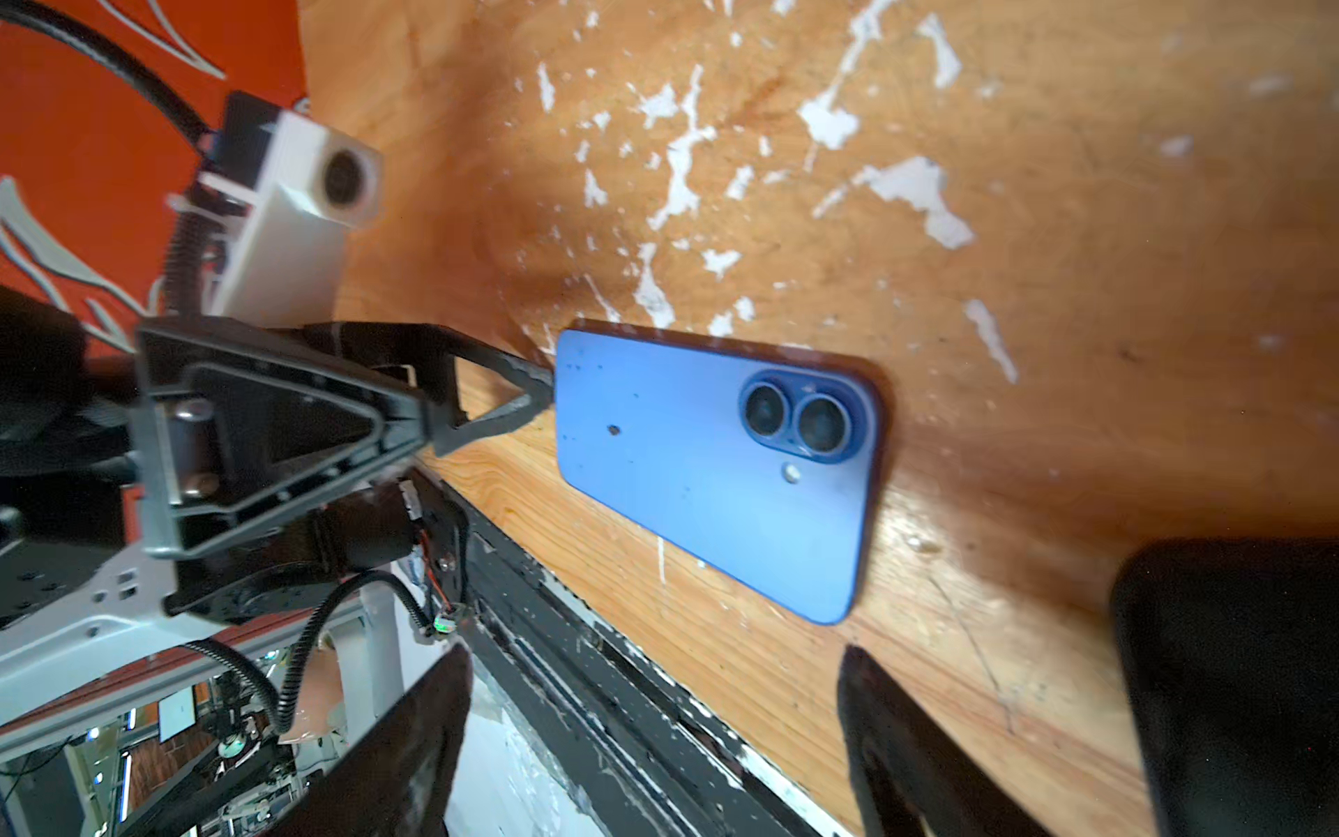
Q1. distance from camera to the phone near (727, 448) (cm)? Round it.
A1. About 15 centimetres

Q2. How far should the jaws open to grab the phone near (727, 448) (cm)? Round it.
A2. About 7 centimetres

